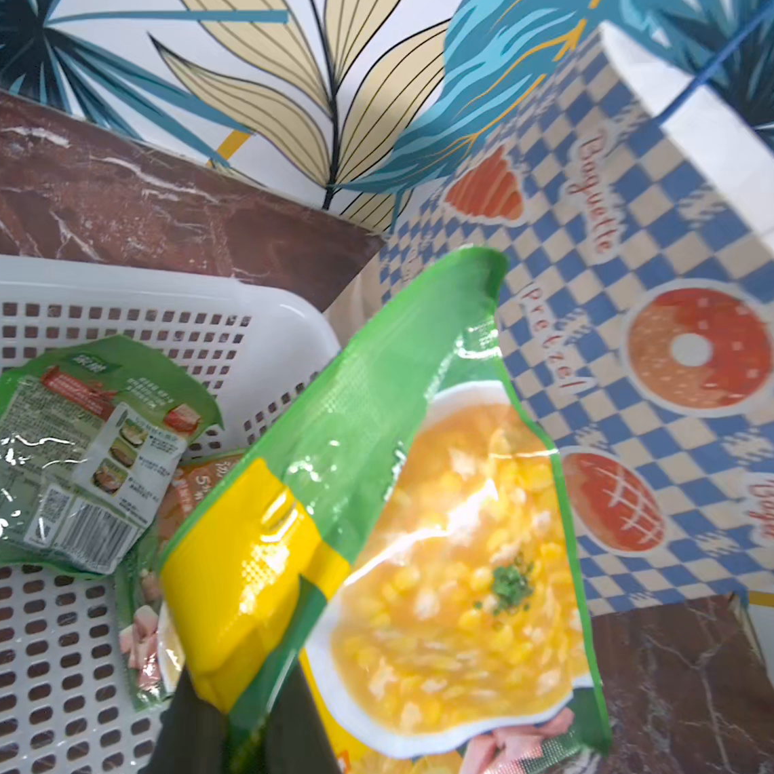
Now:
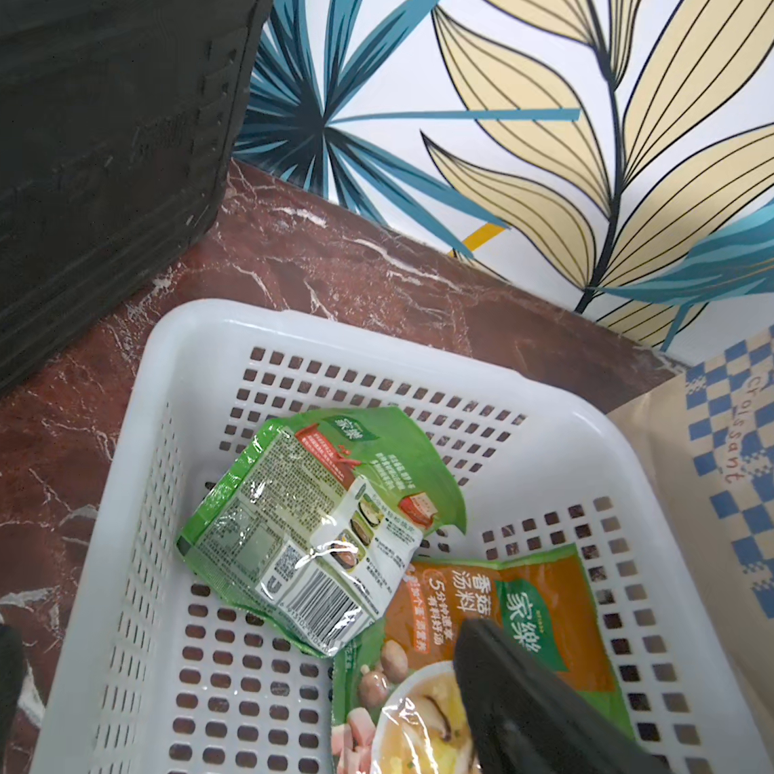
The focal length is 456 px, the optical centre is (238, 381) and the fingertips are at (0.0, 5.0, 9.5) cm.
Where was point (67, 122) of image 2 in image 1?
out of view
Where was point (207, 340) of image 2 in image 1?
out of view
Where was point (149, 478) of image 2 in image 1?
out of view
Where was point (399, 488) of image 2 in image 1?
[161, 405]
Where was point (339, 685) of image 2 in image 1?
[122, 594]
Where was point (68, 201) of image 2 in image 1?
out of view
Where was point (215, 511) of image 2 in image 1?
out of view
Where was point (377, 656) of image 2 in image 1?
[153, 558]
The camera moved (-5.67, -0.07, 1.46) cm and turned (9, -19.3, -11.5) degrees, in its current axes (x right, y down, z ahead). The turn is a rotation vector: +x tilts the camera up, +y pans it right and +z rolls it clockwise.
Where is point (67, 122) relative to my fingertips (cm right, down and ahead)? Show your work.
Match in image 1: out of view, so can't triangulate
Estimated depth ≈ 18.7 cm
Right of the camera ≈ -7.0 cm
Down from the camera ≈ -10.0 cm
From the fingertips = (right, down, depth) - fingertips = (-7.0, -10.0, 18.7) - (0.0, 5.0, 9.5) = (-7.0, -15.0, 9.2) cm
Between the fingers? no
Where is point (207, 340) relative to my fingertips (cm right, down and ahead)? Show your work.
Match in image 1: out of view, so can't triangulate
Estimated depth ≈ 22.3 cm
Right of the camera = (x - centre x) * depth / focal length = (207 - 238) * 22.3 / 456 = -1.5 cm
Down from the camera = (y - centre y) * depth / focal length = (340 - 381) * 22.3 / 456 = -2.0 cm
From the fingertips = (right, down, depth) - fingertips = (-1.5, -2.0, 22.3) - (0.0, 5.0, 9.5) = (-1.5, -7.0, 12.8) cm
Between the fingers? no
